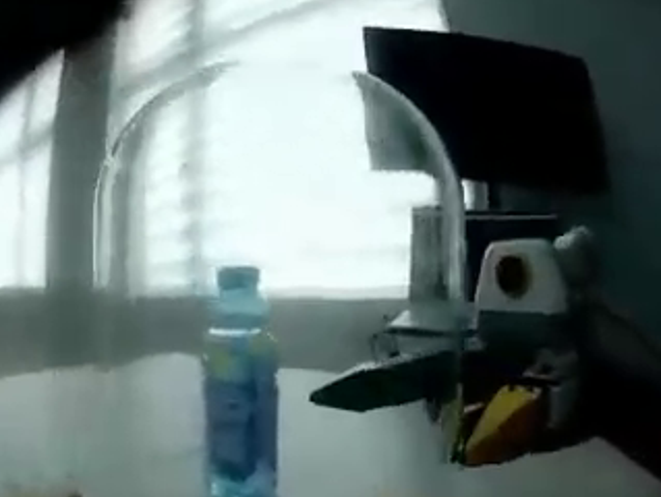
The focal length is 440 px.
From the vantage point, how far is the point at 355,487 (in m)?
0.39

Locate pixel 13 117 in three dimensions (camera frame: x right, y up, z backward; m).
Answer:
(-2.516, 1.230, -2.835)

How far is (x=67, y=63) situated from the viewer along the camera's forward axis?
2.52m

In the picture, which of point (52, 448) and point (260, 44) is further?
point (260, 44)

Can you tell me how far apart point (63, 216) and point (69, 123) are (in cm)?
64.5

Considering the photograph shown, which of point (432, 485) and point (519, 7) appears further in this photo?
point (519, 7)

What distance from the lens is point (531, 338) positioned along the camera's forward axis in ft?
0.84

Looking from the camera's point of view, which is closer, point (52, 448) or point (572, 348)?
point (572, 348)

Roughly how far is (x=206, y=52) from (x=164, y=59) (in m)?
0.30

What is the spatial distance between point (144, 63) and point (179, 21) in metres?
0.31

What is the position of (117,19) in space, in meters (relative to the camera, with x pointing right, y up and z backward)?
(-1.259, 1.546, -2.315)

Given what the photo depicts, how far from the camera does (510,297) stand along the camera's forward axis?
0.28m

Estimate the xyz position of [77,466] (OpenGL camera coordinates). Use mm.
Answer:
(-271, -235, -376)

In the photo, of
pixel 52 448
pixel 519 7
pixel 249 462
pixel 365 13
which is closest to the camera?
pixel 249 462

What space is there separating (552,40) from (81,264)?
2.42 meters

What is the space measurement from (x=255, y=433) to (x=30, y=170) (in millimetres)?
3087

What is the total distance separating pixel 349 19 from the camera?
1570 millimetres

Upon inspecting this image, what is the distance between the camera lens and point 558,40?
117.9 cm

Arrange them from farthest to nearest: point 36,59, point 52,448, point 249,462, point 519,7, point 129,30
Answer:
point 36,59, point 129,30, point 519,7, point 52,448, point 249,462

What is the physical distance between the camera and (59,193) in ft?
7.62

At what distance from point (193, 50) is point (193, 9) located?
284 mm

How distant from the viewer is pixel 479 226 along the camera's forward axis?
102.4cm

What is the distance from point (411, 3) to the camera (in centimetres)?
146.3
